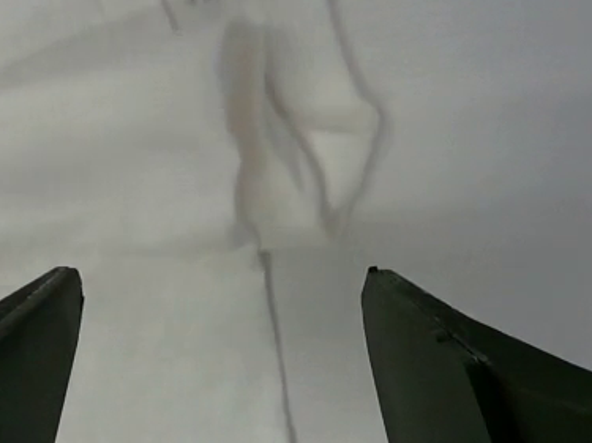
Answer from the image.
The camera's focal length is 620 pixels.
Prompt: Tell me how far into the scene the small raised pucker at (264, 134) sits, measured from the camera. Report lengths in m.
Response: ~0.231 m

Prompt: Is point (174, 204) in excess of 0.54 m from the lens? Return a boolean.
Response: false

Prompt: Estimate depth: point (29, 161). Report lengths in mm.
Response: ~228 mm

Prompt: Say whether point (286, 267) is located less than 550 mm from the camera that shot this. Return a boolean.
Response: true

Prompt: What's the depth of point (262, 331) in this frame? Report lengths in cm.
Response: ~25.3 cm

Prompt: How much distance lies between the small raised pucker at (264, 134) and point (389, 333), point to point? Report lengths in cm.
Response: ~11.8 cm

